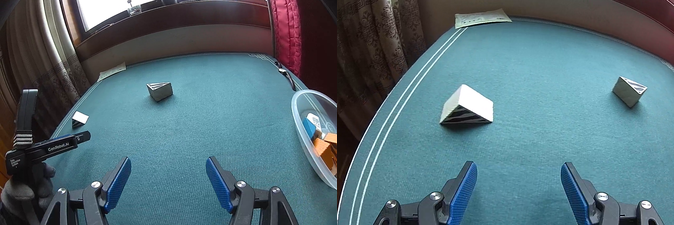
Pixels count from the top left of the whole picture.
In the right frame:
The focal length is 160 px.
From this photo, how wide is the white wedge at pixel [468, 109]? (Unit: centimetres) 4.0 cm
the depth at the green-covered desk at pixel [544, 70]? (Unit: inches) 9.2 in
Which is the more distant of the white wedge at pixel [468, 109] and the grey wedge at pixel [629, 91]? The grey wedge
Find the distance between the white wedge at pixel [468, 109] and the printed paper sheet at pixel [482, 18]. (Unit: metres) 0.344 m
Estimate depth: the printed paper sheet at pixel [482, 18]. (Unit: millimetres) 362 mm
